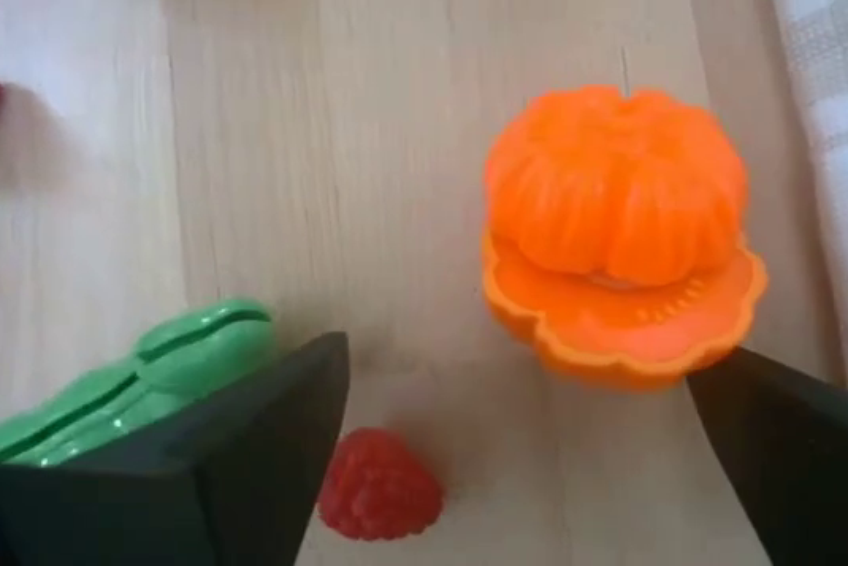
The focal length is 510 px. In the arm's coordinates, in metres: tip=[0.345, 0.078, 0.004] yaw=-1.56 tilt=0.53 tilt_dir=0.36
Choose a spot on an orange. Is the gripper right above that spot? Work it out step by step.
Orange: at (622, 225)
Going straight down, the gripper lands at: (533, 360)
Offset right in the picture ≈ 0.018 m
Offset up in the picture ≈ 0.023 m
Picture right, in the arm's axes = (cos(yaw), sin(yaw)) = (cos(-1.56), sin(-1.56)) = (0.011, -1.000)
Picture up, in the arm's axes = (-sin(yaw), cos(yaw)) = (1.000, 0.011)
Move = offset right · picture right + offset up · picture up = 0.018 · (0.011, -1.000) + 0.023 · (1.000, 0.011) = (0.023, -0.018) m
Goal = tip + move = (0.345, 0.078) + (0.023, -0.018) = (0.368, 0.060) m
Length of the move = √(0.023² + (-0.018)²) = 0.029 m
Lined up (within 0.02 m)? 0.029 ≥ 0.02, so no
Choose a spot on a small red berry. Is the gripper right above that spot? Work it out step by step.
Small red berry: at (379, 487)
Going straight down, the gripper lands at: (533, 360)
Offset right in the picture ≈ -0.032 m
Offset up in the picture ≈ -0.028 m
Picture right, in the arm's axes = (cos(yaw), sin(yaw)) = (cos(-1.56), sin(-1.56)) = (0.011, -1.000)
Picture up, in the arm's axes = (-sin(yaw), cos(yaw)) = (1.000, 0.011)
Move = offset right · picture right + offset up · picture up = -0.032 · (0.011, -1.000) + (-0.028) · (1.000, 0.011) = (-0.028, 0.032) m
Goal = tip + move = (0.345, 0.078) + (-0.028, 0.032) = (0.317, 0.110) m
Length of the move = √((-0.028)² + 0.032²) = 0.043 m
Lined up (within 0.02 m)? 0.043 ≥ 0.02, so no
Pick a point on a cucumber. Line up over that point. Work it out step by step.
Cucumber: at (122, 384)
Going straight down, the gripper lands at: (533, 360)
Offset right in the picture ≈ -0.089 m
Offset up in the picture ≈ -0.006 m
Picture right, in the arm's axes = (cos(yaw), sin(yaw)) = (cos(-1.56), sin(-1.56)) = (0.011, -1.000)
Picture up, in the arm's axes = (-sin(yaw), cos(yaw)) = (1.000, 0.011)
Move = offset right · picture right + offset up · picture up = -0.089 · (0.011, -1.000) + (-0.006) · (1.000, 0.011) = (-0.007, 0.089) m
Goal = tip + move = (0.345, 0.078) + (-0.007, 0.089) = (0.338, 0.167) m
Length of the move = √((-0.007)² + 0.089²) = 0.089 m
Already lined up (within 0.02 m)? 0.089 ≥ 0.02, so no
